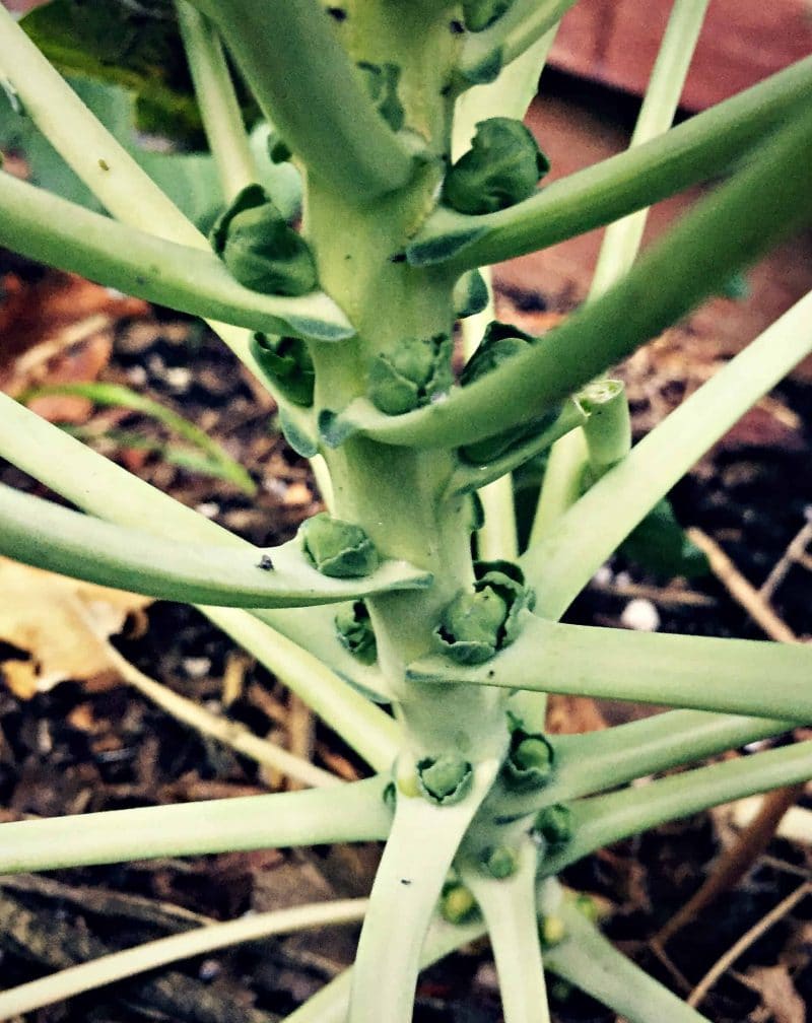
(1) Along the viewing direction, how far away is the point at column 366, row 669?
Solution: Approximately 34.1 centimetres
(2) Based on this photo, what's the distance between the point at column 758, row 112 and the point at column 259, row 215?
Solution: Approximately 9.5 centimetres
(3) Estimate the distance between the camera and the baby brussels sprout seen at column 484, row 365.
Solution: Approximately 29.4 centimetres
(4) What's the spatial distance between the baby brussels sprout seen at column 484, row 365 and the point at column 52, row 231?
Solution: Approximately 9.1 centimetres
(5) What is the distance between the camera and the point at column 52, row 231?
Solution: Approximately 24.5 centimetres
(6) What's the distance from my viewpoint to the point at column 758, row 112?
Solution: Approximately 22.5 centimetres
